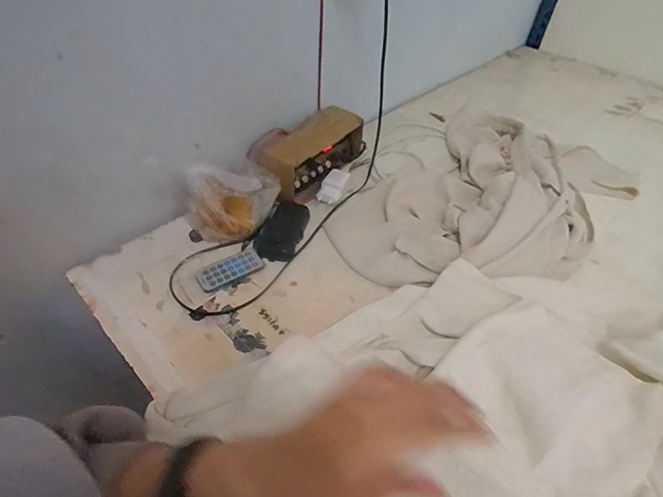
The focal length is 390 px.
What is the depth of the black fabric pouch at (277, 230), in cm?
54.8
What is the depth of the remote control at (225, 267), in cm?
50.5
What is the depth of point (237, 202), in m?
0.495
